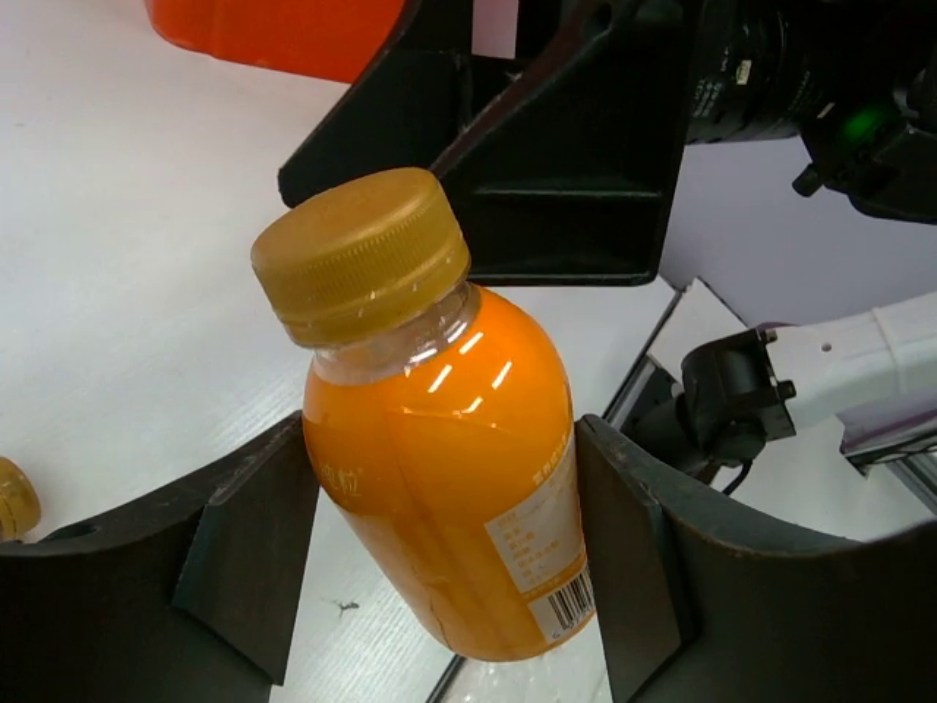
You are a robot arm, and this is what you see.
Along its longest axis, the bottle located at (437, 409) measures 11.7 centimeters.
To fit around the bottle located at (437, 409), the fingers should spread 5.7 centimeters.
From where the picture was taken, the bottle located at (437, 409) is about 10.6 centimeters away.
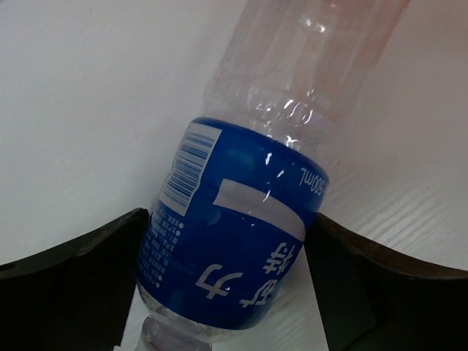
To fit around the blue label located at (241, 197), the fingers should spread 5.6 centimeters.
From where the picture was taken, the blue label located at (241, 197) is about 9.3 centimeters away.
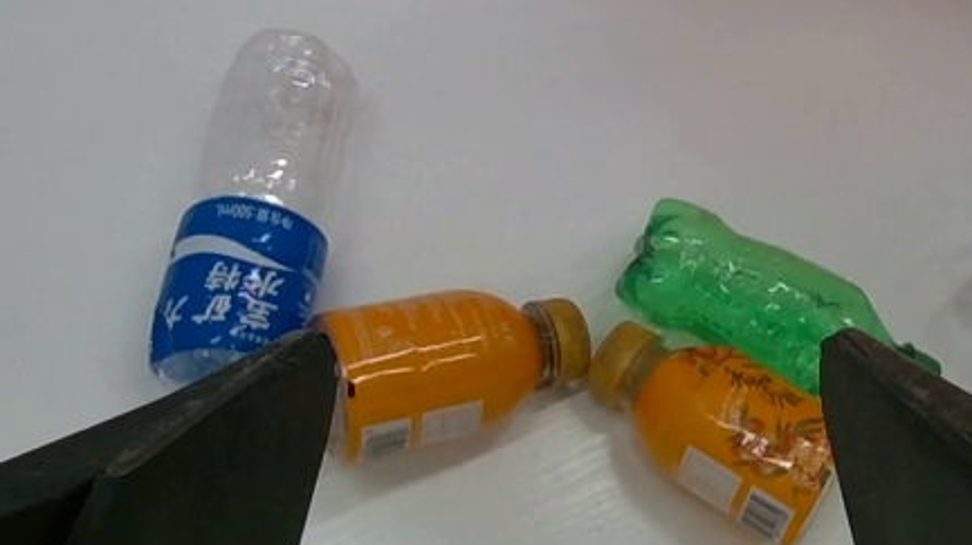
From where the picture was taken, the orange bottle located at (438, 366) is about 34.8 centimeters away.
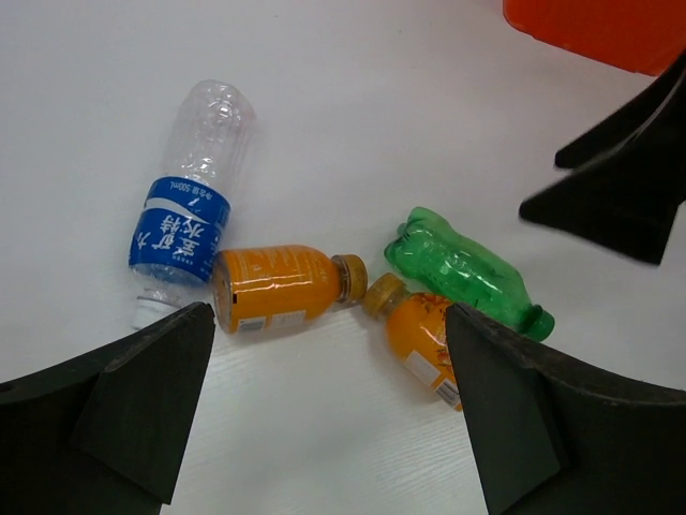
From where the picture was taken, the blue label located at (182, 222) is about 30.1 centimeters away.
